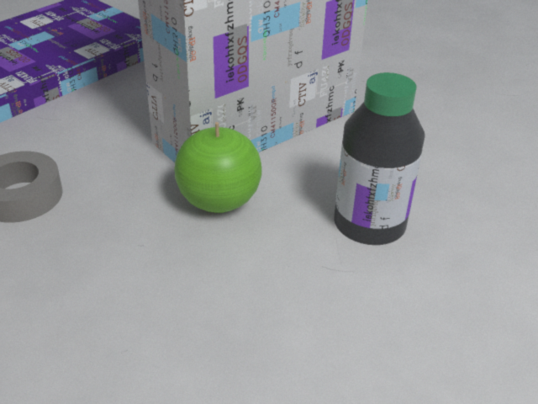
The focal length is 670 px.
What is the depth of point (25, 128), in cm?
55.3
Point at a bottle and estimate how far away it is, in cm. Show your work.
Location: (379, 162)
Edge pixels: (365, 243), (394, 73)
Span in pixels = sqrt((394 - 365)^2 + (243 - 73)^2) = 172 px
True span: about 11.4 cm
Distance from the camera = focal length * true span / span in pixels = 670 * 11.4 / 172 = 44.4 cm
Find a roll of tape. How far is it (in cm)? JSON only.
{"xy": [31, 194], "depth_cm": 45.6}
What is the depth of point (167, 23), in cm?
44.3
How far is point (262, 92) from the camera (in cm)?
50.1
